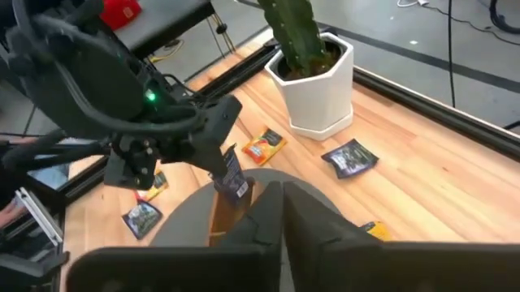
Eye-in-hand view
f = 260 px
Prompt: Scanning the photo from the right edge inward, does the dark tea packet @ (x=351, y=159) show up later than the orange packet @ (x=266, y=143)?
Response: no

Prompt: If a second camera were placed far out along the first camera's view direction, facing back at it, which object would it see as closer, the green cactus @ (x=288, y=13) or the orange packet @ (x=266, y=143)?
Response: the orange packet

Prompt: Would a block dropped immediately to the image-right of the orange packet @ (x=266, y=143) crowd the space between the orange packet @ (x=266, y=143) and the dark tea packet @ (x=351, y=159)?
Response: yes

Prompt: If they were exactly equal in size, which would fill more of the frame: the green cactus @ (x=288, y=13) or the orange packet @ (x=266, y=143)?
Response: the green cactus

